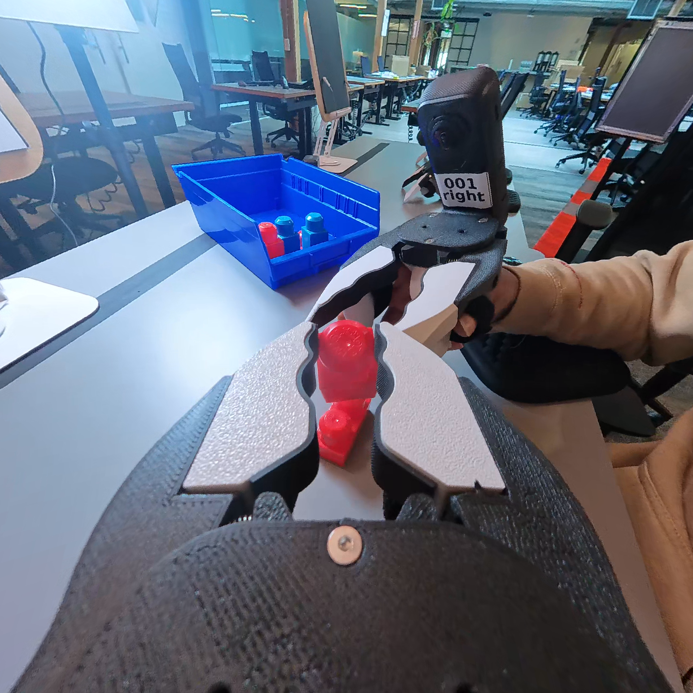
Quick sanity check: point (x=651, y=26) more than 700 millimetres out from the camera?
yep
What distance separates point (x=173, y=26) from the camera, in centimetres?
Depth: 426.1 centimetres.
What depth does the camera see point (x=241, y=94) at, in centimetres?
The camera is 269.4 centimetres from point (x=241, y=94).
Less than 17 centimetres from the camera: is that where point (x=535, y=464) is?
yep
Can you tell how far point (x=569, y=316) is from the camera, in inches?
Close to 11.8 inches.
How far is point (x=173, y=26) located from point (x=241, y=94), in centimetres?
Estimated: 323.0 centimetres.
